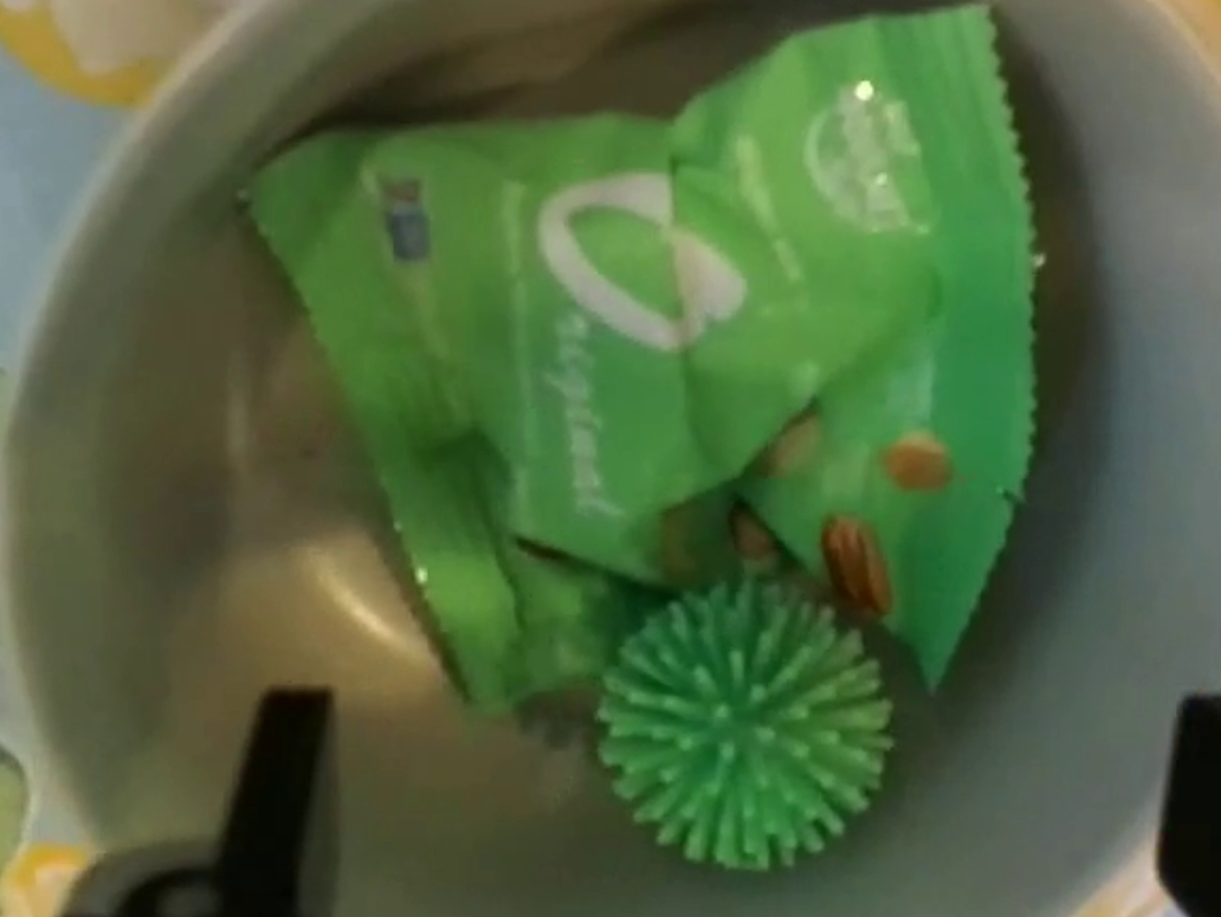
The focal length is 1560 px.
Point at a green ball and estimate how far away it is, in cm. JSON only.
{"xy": [745, 726], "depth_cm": 19.8}
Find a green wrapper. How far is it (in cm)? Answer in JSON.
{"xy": [654, 309], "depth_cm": 18.3}
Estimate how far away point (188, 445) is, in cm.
20.0
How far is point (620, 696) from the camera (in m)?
0.21
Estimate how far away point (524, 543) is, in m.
0.20
